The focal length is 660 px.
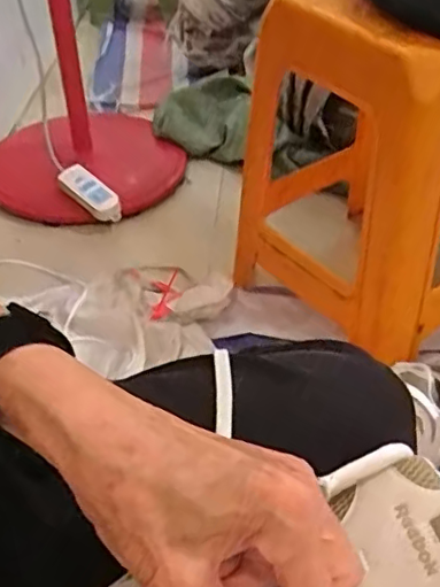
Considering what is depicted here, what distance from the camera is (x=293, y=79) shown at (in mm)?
1285

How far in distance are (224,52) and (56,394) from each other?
142.4cm

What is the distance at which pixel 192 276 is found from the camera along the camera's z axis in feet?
3.724

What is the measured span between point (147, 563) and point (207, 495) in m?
0.033

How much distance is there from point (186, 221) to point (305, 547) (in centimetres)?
104.2

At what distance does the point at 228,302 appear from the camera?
108.9cm

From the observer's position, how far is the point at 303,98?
4.201 ft

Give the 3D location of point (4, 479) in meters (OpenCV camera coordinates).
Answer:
(-0.118, 0.104, 0.375)

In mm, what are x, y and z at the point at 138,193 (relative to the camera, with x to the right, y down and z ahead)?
(-152, -188, 1352)

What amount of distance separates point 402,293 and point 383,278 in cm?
3.4

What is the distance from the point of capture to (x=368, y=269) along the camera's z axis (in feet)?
2.903

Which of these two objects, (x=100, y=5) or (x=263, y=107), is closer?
(x=263, y=107)

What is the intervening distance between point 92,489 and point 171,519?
3.2 cm

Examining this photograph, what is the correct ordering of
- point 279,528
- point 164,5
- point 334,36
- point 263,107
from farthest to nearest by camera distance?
point 164,5
point 263,107
point 334,36
point 279,528

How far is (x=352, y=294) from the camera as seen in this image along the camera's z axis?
90.0 cm

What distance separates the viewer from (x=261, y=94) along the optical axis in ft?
2.977

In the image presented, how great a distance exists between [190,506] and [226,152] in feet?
3.915

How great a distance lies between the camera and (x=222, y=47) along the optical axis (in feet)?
5.145

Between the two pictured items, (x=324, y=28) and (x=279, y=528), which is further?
(x=324, y=28)

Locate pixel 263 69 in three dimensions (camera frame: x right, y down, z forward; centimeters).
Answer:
(6.0, -28.2, 88.7)

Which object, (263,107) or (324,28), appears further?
(263,107)

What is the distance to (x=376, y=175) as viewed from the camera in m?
0.822

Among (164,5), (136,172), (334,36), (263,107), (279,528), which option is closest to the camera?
(279,528)
